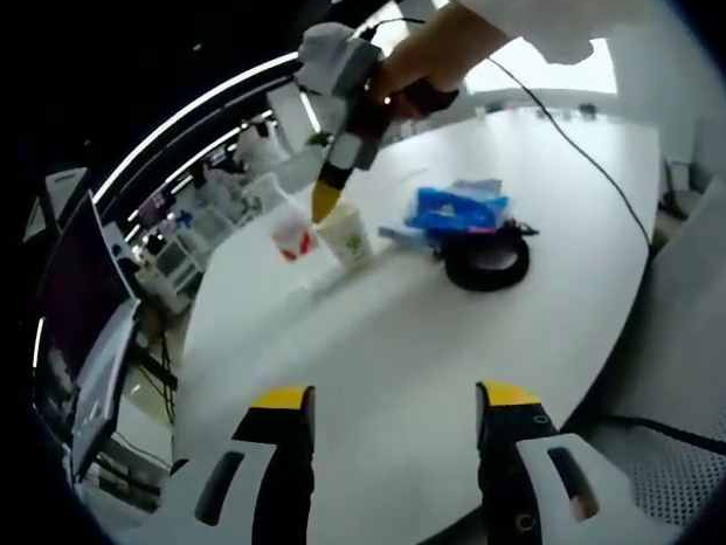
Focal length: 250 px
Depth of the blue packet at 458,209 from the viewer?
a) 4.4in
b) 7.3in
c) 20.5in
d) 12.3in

d

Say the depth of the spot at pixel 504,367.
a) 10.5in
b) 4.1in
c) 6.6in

c

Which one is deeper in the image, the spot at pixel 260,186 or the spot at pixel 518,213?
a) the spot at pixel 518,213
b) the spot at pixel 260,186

a

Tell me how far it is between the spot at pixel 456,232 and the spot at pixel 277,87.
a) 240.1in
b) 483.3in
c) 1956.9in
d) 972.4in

a

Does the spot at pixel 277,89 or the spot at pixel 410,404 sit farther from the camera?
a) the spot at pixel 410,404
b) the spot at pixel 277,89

b

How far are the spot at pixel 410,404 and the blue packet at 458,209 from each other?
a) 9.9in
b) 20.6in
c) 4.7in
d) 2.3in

a

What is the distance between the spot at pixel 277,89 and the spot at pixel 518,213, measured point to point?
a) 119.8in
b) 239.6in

b

